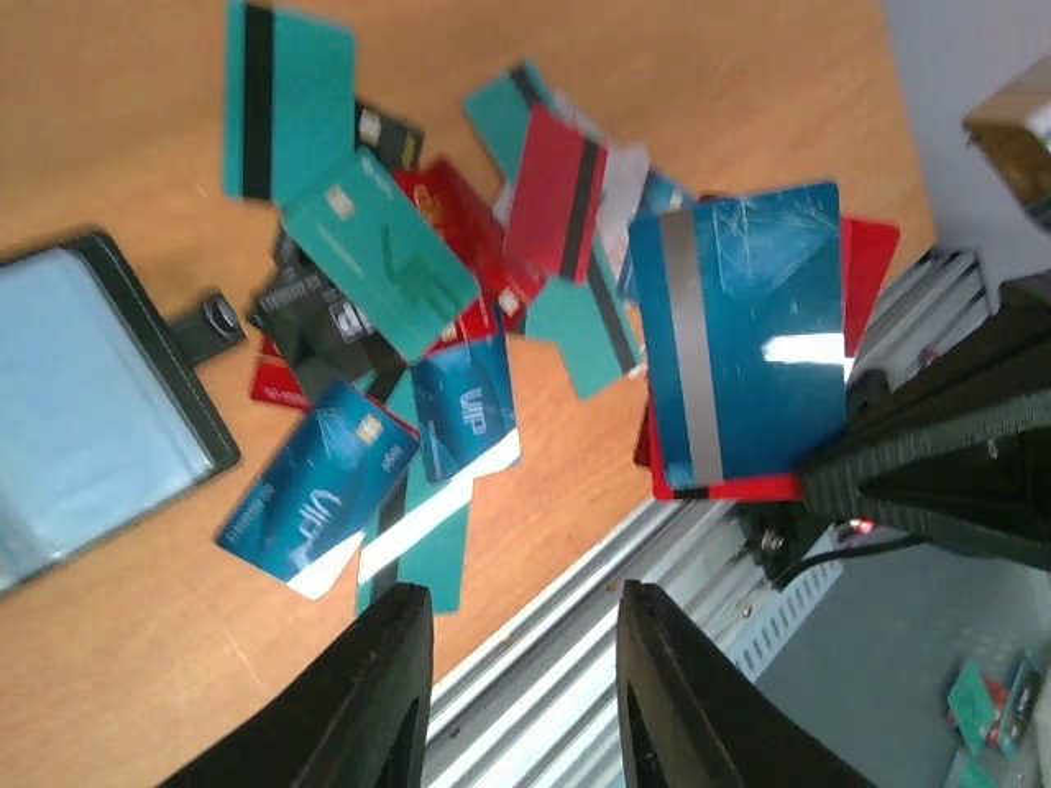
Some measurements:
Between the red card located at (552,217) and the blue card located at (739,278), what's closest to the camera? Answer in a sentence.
Measured from the camera, the closer of the red card located at (552,217) and the blue card located at (739,278) is the blue card.
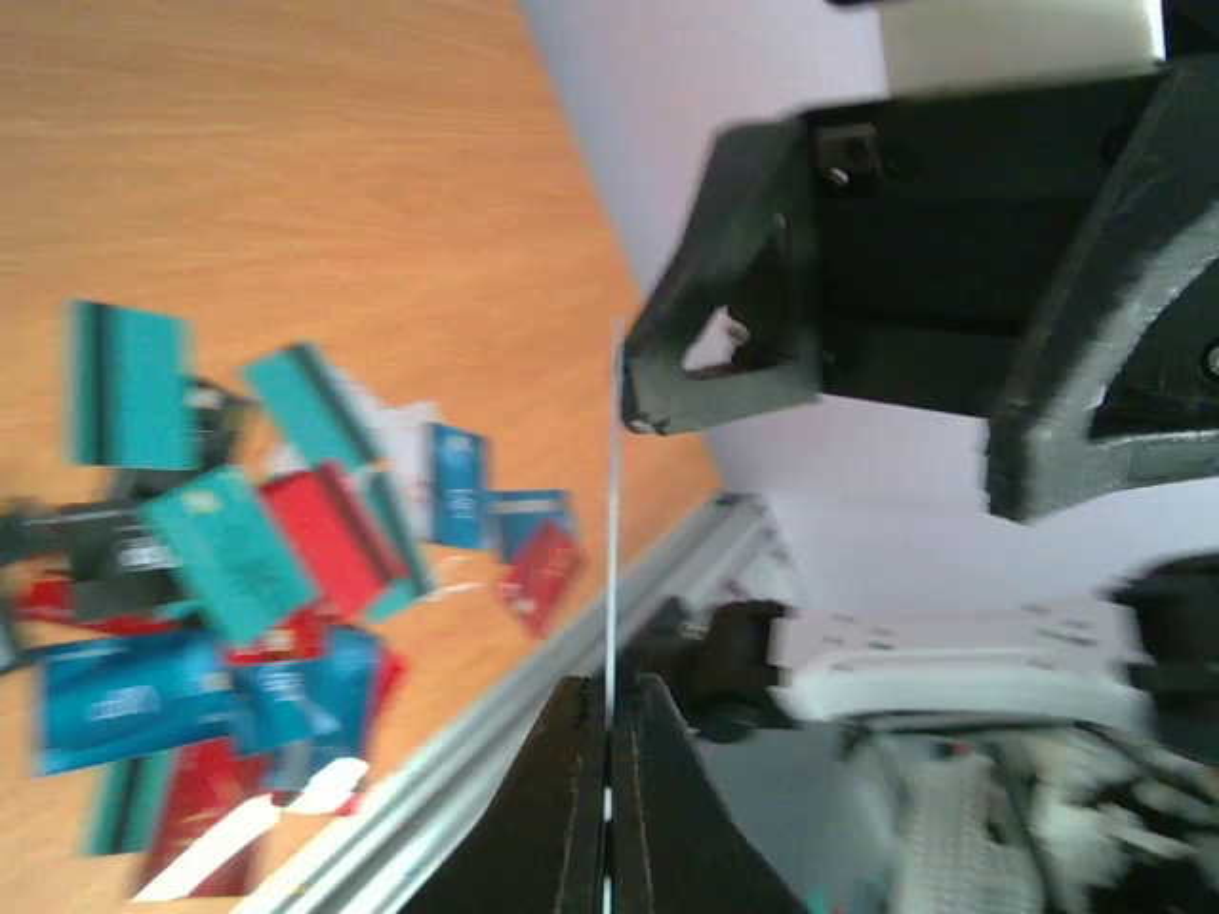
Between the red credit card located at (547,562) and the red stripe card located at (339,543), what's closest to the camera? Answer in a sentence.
Measured from the camera, the closer of the red credit card located at (547,562) and the red stripe card located at (339,543) is the red stripe card.
